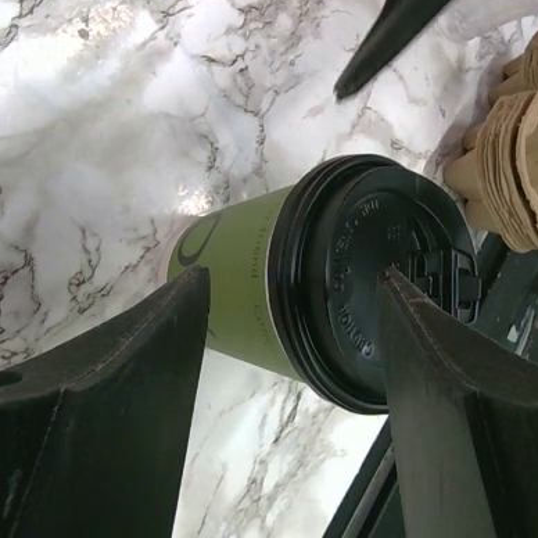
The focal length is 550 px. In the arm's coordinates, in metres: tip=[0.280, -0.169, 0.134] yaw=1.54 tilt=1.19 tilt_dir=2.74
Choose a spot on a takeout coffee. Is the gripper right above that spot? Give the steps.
Takeout coffee: at (248, 282)
Going straight down, the gripper lands at: (116, 291)
Error right in the image ≈ 0.008 m
Error up in the image ≈ 0.000 m
Image right, in the arm's axes = (cos(yaw), sin(yaw)) = (cos(1.54), sin(1.54)) = (0.031, 1.000)
Image up, in the arm's axes = (-sin(yaw), cos(yaw)) = (-1.000, 0.031)
Move = error right · image right + error up · image up = 0.008 · (0.031, 1.000) + 0.000 · (-1.000, 0.031) = (0.000, 0.008) m
Goal = tip + move = (0.280, -0.169) + (0.000, 0.008) = (0.280, -0.161) m
Distance to move = √(0.000² + 0.008²) = 0.008 m
Lined up (within 0.02 m)? 0.008 < 0.02, so yes
